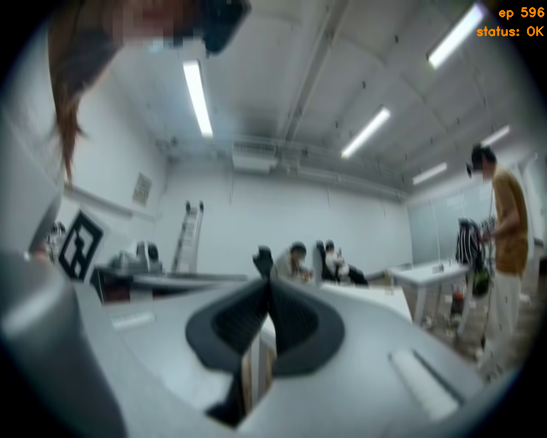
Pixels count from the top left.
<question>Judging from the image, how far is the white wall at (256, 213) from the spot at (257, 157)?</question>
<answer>approx. 1.2 m</answer>
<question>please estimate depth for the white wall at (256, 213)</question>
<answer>approx. 2.8 m</answer>
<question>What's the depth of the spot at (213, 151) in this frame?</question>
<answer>approx. 2.6 m</answer>
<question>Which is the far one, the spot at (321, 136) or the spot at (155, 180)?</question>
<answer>the spot at (321, 136)</answer>
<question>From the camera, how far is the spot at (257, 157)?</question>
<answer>approx. 2.5 m</answer>
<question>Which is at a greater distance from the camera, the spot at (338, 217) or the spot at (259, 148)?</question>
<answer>the spot at (338, 217)</answer>
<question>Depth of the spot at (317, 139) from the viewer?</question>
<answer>approx. 2.8 m</answer>
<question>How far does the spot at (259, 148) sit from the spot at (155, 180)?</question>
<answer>approx. 2.4 m</answer>
